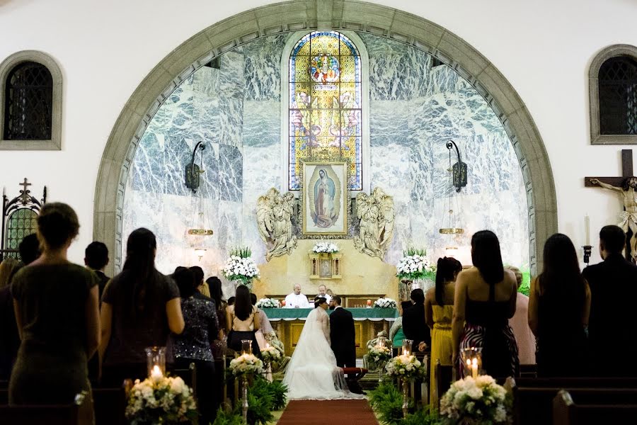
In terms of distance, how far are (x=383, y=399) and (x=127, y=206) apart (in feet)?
30.7

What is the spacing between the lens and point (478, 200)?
18547 millimetres

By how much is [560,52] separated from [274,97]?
1055 centimetres

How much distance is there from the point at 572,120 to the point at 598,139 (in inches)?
17.5

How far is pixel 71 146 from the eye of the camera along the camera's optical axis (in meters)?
11.3

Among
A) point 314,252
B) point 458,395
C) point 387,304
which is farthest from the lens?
point 314,252

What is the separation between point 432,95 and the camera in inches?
773

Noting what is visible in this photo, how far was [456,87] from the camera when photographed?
18953 mm

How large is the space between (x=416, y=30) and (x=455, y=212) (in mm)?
8163

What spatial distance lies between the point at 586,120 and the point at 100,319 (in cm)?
870

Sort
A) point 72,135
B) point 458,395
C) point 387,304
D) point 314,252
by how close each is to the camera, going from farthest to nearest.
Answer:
point 314,252
point 387,304
point 72,135
point 458,395

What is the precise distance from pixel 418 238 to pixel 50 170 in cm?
1067

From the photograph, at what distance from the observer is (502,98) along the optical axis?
11.4 meters

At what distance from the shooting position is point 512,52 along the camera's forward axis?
11.4m

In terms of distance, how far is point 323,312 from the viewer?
12328 mm

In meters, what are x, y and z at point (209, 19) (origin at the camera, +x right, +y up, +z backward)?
(-1.54, 2.74, -11.48)

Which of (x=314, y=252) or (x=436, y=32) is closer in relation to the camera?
(x=436, y=32)

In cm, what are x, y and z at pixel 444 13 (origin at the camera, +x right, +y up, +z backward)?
(179, 282, -1148)

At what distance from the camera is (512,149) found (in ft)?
58.1

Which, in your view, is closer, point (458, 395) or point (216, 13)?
point (458, 395)

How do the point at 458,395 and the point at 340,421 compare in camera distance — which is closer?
the point at 458,395

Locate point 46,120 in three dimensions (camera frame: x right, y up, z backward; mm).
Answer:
(-3879, 1317, -11516)

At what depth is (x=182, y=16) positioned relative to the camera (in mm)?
11469
